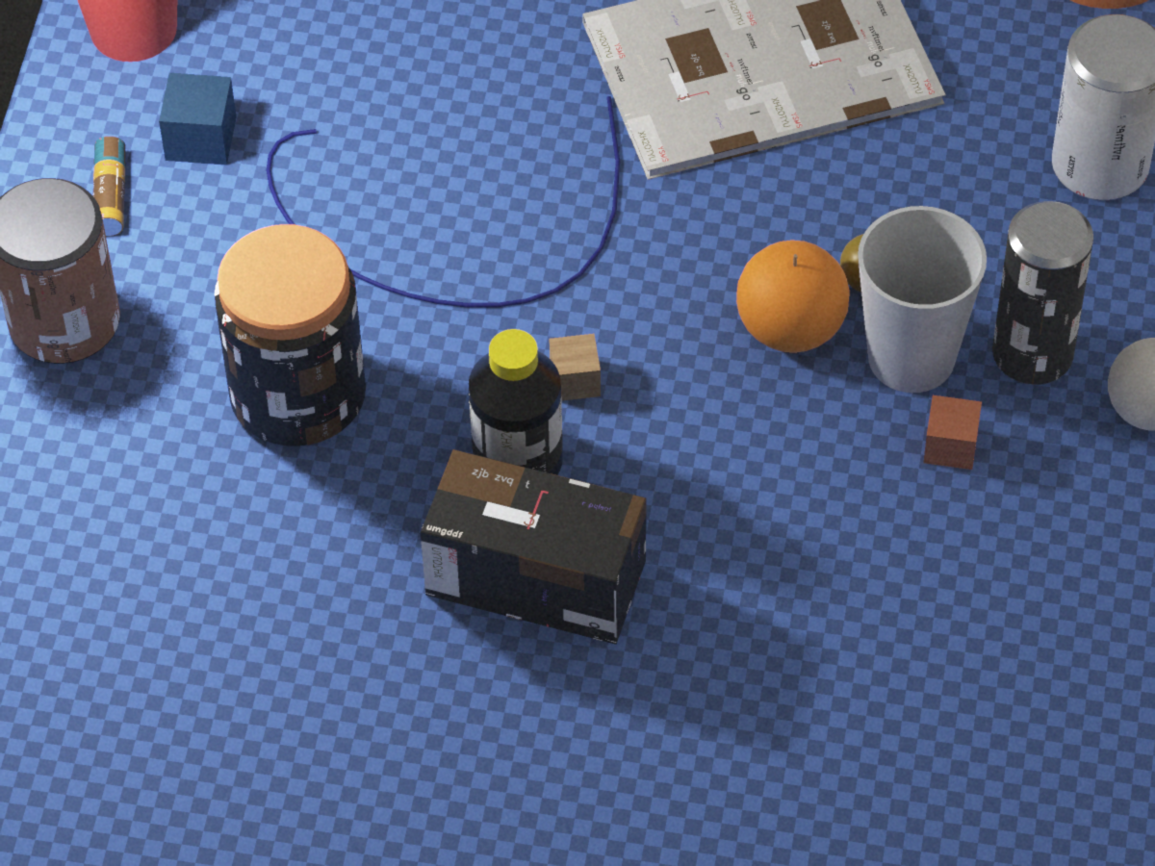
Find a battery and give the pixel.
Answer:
(110, 182)

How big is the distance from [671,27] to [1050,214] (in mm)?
371

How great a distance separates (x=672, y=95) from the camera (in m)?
2.580

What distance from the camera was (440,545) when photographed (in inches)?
91.00

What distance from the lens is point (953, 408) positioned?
240.5 cm

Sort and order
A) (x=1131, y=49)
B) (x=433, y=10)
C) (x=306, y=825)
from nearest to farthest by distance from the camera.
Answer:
(x=306, y=825) → (x=1131, y=49) → (x=433, y=10)

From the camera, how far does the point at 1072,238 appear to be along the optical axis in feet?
7.717

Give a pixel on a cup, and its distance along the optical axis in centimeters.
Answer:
[918,293], 245.6 centimeters

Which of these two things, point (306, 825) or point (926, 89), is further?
point (926, 89)

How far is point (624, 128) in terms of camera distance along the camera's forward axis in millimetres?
2578

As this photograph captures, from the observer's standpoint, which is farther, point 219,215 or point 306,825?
point 219,215

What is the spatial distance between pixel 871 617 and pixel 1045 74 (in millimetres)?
459

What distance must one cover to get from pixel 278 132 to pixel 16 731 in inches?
19.31

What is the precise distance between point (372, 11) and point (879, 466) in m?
0.513

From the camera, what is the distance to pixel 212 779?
2294 millimetres

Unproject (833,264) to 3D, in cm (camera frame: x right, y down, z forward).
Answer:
(16.5, -10.9, 243.7)

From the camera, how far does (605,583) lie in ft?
7.510

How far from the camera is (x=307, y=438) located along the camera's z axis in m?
2.419

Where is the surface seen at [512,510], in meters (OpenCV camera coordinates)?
(-0.040, 0.048, 2.314)
